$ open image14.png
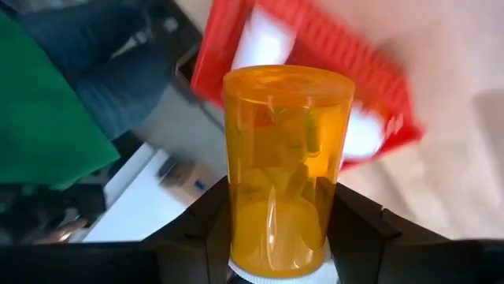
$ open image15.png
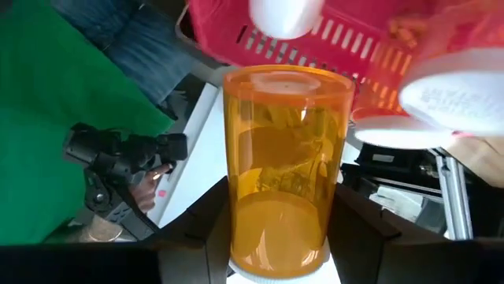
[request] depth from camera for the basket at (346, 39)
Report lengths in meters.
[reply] 0.156 m.
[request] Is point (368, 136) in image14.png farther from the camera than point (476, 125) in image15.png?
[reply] Yes.
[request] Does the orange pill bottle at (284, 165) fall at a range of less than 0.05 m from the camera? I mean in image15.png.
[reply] No.
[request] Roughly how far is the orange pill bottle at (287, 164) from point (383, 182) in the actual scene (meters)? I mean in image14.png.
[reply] 0.267 m.
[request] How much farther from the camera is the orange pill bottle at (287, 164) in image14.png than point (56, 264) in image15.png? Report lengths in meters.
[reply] 0.040 m.
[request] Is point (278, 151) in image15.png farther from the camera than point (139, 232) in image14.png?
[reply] No.
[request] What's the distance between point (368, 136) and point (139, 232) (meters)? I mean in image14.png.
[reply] 3.285 m.
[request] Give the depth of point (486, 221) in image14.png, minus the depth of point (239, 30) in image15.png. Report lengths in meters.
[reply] 0.116 m.
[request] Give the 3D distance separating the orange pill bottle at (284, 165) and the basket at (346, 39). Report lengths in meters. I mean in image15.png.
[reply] 0.116 m.
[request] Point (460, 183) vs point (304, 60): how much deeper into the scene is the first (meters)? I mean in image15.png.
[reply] 0.172 m.
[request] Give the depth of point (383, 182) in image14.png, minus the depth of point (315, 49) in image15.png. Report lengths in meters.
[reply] 0.141 m.
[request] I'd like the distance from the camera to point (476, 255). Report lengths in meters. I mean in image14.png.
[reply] 0.038 m.
